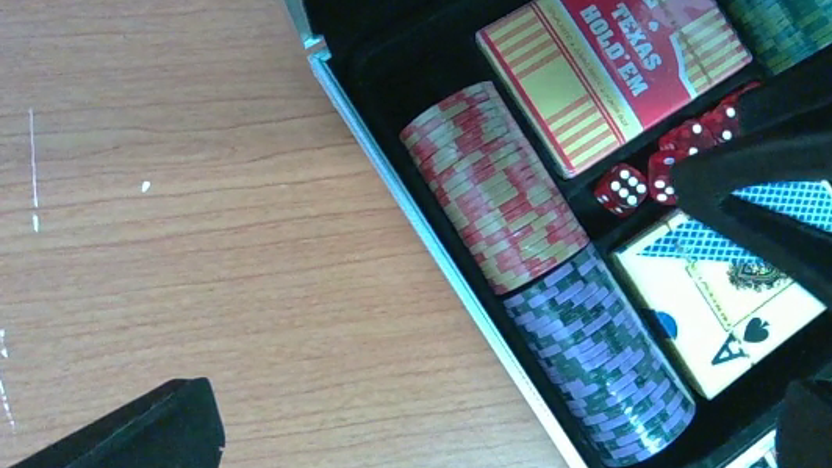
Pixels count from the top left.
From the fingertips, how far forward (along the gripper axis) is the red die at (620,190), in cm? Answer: 14.3
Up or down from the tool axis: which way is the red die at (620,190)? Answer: down
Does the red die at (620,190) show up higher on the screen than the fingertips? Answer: yes
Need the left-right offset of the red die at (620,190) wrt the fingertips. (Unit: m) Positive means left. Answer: -0.047
